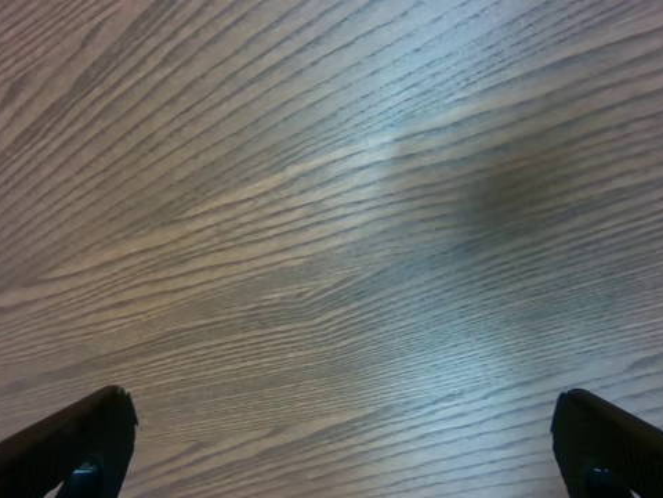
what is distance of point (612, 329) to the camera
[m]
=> 0.235 m
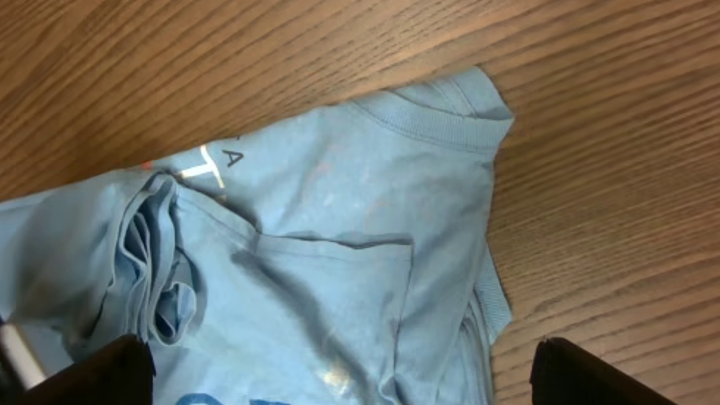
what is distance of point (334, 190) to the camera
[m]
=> 0.274 m
